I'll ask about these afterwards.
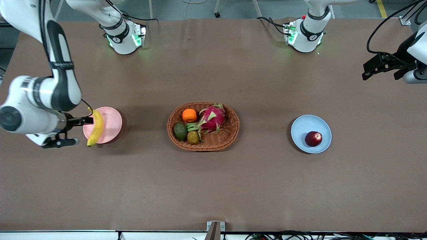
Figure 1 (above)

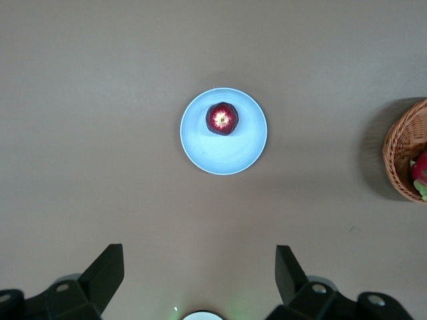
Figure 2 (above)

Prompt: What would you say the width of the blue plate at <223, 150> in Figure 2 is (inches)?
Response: About 7.9 inches.

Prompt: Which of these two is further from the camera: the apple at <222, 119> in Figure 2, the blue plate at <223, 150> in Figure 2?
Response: It's the blue plate.

